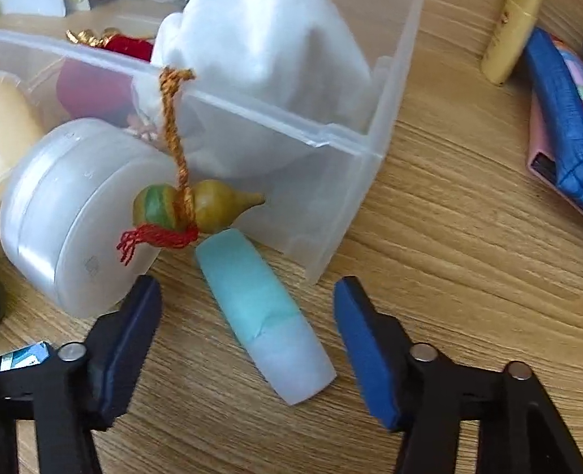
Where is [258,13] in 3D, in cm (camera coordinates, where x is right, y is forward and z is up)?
(-0.9, 9.7, 7.3)

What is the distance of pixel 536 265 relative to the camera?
0.162 m

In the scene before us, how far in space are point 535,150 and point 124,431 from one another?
10.79 inches

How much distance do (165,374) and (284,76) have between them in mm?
113

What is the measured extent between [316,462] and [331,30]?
6.02 inches

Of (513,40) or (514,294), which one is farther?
(513,40)

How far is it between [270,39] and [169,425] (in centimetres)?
13.6

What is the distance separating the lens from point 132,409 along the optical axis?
0.345ft

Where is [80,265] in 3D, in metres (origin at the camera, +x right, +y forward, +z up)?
(-0.058, 0.083, -0.009)

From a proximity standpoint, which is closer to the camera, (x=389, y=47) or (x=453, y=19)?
(x=389, y=47)

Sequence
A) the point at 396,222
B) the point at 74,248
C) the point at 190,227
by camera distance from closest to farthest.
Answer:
the point at 74,248
the point at 190,227
the point at 396,222

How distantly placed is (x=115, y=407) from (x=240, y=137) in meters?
0.075

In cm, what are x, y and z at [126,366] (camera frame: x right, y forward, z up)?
(-4.0, 7.6, -3.4)

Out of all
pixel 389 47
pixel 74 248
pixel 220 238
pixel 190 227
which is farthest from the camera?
pixel 389 47

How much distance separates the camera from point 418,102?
0.709 feet

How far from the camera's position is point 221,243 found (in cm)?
13.2

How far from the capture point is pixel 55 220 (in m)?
0.075

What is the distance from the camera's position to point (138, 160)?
90 millimetres

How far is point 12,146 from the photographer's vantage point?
0.093 meters

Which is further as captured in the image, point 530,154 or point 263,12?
point 530,154

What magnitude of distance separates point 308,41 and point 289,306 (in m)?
0.092

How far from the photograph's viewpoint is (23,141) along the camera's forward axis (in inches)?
3.81

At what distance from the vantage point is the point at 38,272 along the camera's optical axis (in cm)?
7.9
